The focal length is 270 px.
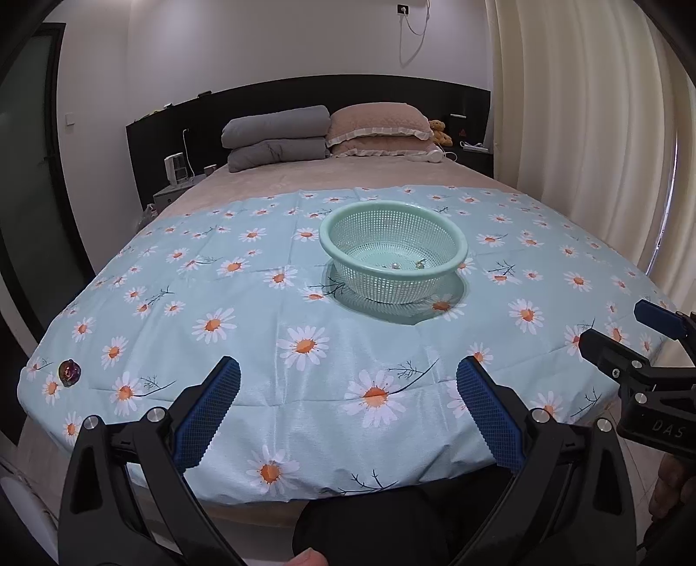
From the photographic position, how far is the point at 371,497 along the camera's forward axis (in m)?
0.198

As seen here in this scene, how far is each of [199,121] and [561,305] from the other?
2.255 metres

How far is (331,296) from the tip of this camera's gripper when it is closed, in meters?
0.241

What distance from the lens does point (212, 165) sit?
1.616 metres

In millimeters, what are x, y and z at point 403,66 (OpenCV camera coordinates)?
(424, -1635, 1500)

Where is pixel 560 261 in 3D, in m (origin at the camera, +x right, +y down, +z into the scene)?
(0.433, -0.044, 0.415)

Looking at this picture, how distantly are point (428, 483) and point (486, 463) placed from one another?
65mm

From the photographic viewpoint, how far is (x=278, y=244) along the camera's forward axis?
0.504m

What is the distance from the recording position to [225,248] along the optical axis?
508 mm

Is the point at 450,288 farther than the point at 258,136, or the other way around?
the point at 258,136

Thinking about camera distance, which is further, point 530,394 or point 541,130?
point 541,130

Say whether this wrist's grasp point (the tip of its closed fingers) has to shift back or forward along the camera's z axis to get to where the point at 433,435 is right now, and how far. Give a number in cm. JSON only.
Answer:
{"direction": "forward", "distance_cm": 8.3}

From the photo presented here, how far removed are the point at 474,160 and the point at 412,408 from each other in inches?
75.12

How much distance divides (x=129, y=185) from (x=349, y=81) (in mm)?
1948

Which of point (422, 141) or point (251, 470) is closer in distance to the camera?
point (251, 470)

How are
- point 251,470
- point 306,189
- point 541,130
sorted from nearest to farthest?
point 251,470 < point 306,189 < point 541,130

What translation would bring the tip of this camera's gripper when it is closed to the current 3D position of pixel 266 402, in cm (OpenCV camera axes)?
(-8.0, 8.6, 11.2)

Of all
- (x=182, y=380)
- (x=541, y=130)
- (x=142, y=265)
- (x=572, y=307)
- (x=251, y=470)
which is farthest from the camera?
(x=541, y=130)

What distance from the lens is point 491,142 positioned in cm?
165.0

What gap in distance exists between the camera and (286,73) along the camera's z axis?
1464mm

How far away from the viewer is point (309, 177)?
39.66 inches

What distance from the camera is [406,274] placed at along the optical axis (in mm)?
287

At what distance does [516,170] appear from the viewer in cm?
143.3

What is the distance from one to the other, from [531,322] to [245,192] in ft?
3.124

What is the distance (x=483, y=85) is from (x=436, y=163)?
1243 millimetres

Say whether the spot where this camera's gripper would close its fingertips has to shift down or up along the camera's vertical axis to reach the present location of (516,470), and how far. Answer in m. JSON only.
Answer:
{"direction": "down", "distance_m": 0.020}

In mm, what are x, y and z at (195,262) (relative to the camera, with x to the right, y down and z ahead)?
(-298, -40, 467)
